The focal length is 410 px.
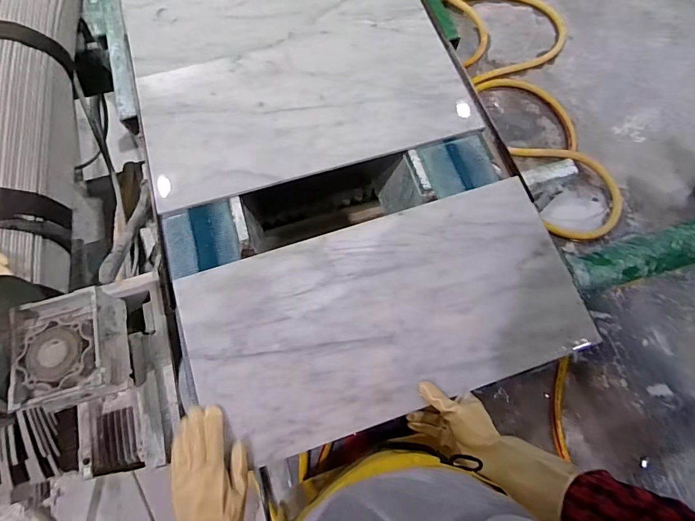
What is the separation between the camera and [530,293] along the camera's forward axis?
63.1 cm

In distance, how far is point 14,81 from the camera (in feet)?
2.717

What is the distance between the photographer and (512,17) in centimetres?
184.5

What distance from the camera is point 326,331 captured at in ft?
2.027

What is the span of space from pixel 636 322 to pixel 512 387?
50.6 centimetres

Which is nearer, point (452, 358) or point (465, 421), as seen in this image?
point (465, 421)

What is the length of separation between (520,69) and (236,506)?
75.06 inches

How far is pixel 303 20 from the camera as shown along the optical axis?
832mm

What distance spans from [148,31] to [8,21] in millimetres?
301

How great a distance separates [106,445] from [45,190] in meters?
0.513

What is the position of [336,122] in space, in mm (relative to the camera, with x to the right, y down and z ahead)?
(-21, -255, 750)

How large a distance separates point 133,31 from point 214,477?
0.835 meters

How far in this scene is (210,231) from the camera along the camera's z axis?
683 mm

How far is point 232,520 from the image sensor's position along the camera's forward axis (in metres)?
0.490

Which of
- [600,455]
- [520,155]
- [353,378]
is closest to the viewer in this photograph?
[353,378]

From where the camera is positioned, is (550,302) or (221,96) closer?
(550,302)

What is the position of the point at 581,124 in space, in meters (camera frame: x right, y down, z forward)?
(0.987, -0.572, 1.712)

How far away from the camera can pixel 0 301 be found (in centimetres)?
57.2

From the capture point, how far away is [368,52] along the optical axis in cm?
80.3

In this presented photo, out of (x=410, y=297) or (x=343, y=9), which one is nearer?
(x=410, y=297)

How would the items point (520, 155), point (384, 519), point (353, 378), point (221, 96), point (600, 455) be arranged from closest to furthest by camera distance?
point (384, 519), point (353, 378), point (221, 96), point (600, 455), point (520, 155)

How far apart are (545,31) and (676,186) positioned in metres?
0.870

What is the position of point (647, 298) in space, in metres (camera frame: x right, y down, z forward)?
(1.060, 0.134, 1.437)
